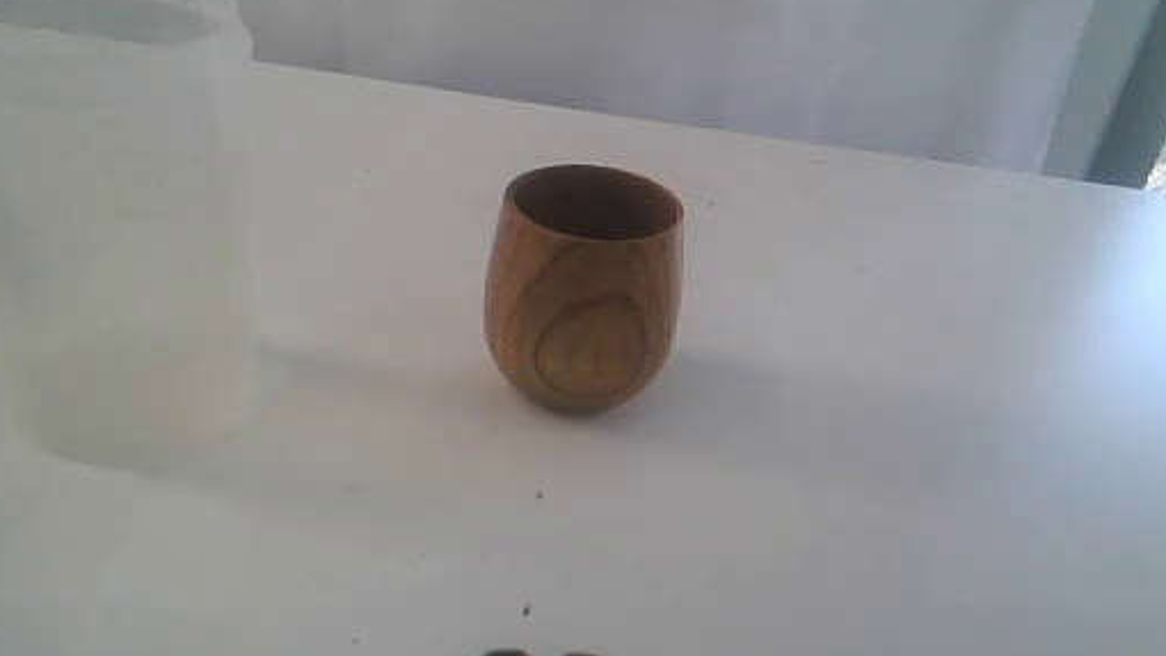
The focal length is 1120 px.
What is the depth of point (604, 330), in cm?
40.0
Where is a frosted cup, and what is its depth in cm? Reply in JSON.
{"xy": [90, 209], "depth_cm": 32.8}
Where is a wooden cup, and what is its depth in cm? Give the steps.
Position in the image: (581, 284)
Opposite edges: (576, 415), (590, 164)
Apparent size = sqrt((590 - 576)**2 + (415 - 164)**2) = 251 px
Actual size ~ 9.5 cm
Depth = focal length * actual size / apparent size = 1120 * 9.5 / 251 = 42.4 cm
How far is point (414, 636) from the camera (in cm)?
33.6
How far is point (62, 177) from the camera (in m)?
0.320
